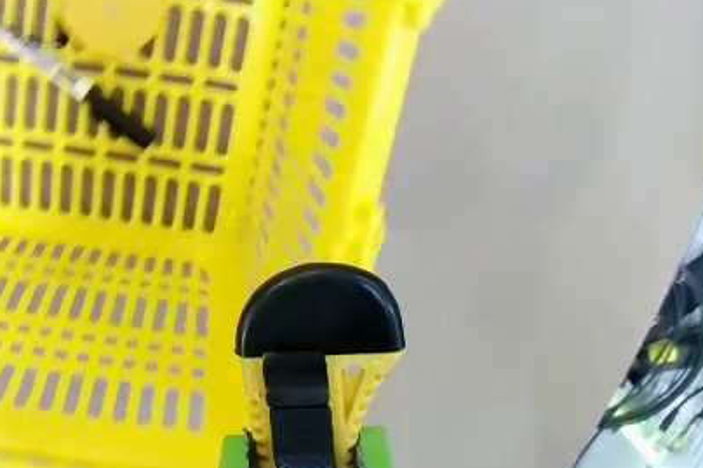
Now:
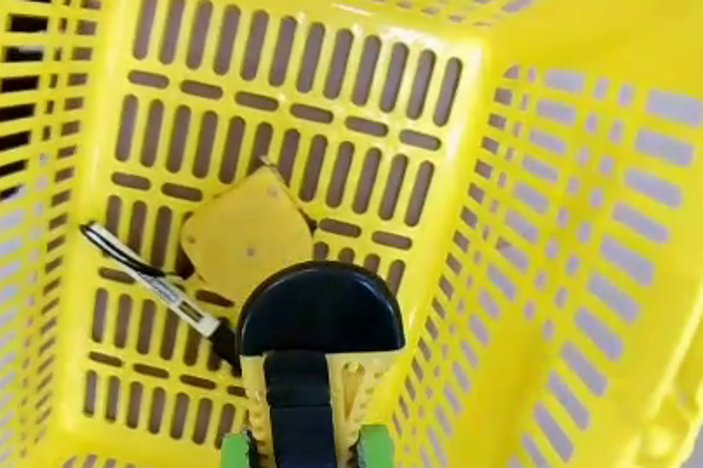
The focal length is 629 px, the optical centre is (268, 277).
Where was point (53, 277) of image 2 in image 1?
out of view
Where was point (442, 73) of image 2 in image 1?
out of view
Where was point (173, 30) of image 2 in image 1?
out of view
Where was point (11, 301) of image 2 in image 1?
out of view
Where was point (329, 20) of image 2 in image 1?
out of view
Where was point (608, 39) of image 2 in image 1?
out of view
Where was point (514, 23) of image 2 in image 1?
out of view
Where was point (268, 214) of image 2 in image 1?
out of view
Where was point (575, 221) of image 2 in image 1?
out of view
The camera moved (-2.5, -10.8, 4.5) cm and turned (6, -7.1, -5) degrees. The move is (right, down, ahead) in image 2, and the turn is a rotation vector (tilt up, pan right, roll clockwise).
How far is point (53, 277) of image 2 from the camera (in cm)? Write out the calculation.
In image 1: out of view, so can't triangulate
Depth by eye ~ 31.4 cm
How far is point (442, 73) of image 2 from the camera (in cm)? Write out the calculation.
In image 1: out of view, so can't triangulate
Depth by eye ~ 28.9 cm
